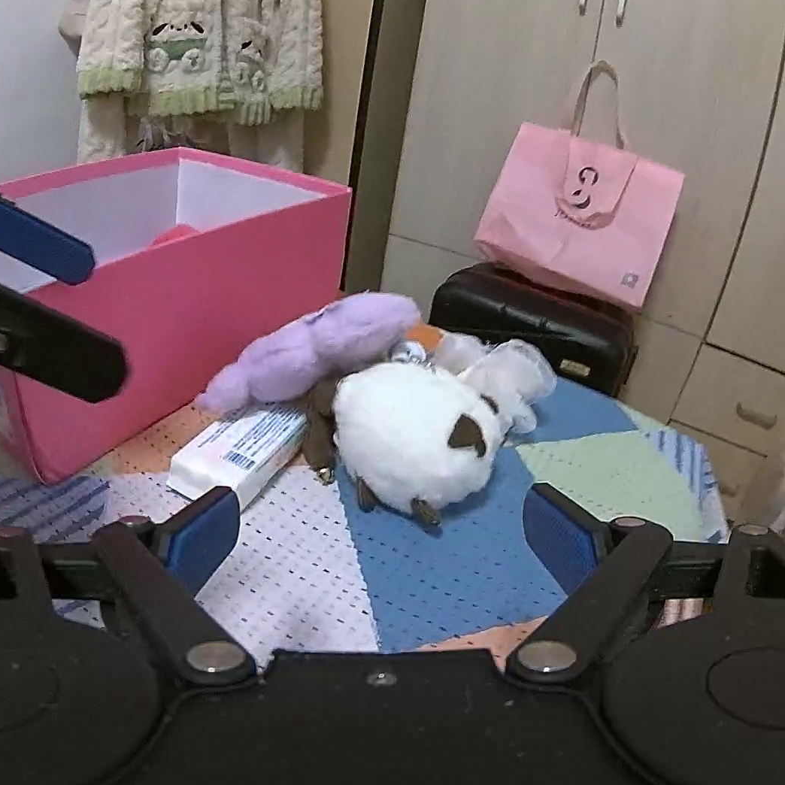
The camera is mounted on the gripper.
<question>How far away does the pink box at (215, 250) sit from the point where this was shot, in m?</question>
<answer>0.304 metres</answer>
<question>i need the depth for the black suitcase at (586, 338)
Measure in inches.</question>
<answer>33.9 inches</answer>
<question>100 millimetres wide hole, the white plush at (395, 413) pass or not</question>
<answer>Yep</answer>
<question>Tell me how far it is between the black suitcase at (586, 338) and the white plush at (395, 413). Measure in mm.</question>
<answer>681 millimetres</answer>
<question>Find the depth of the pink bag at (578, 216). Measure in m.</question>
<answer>0.875 metres</answer>
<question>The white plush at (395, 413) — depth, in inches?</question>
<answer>10.6 inches</answer>
